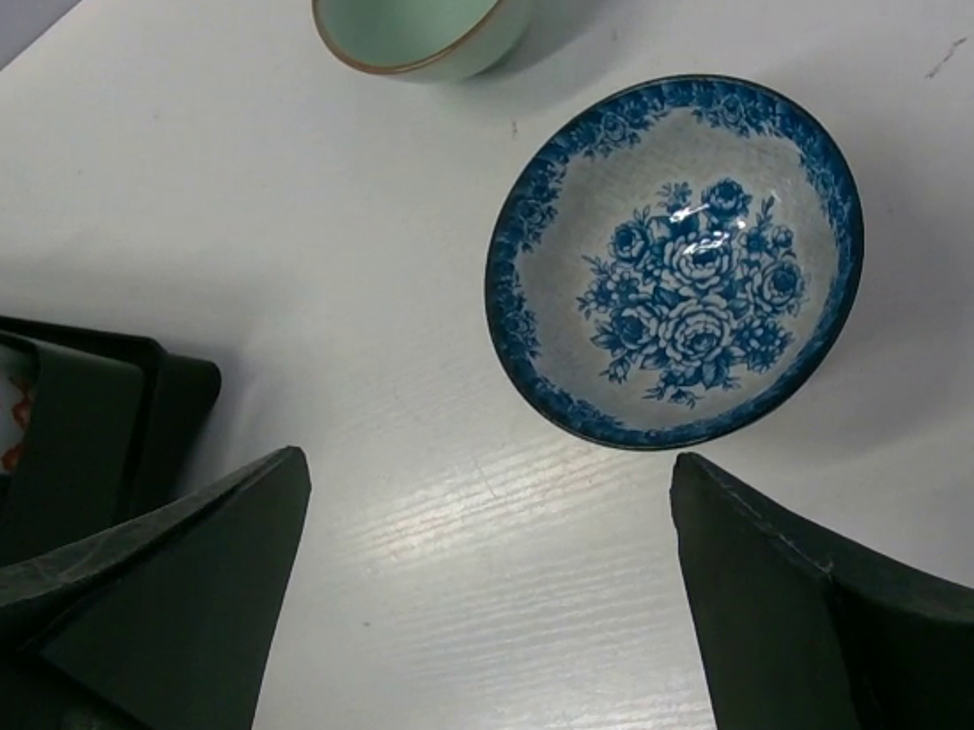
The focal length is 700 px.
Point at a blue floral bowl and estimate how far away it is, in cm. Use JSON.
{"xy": [675, 256], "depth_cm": 25.8}
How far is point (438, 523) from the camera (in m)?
0.327
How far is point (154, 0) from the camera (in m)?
0.486
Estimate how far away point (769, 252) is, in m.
0.238
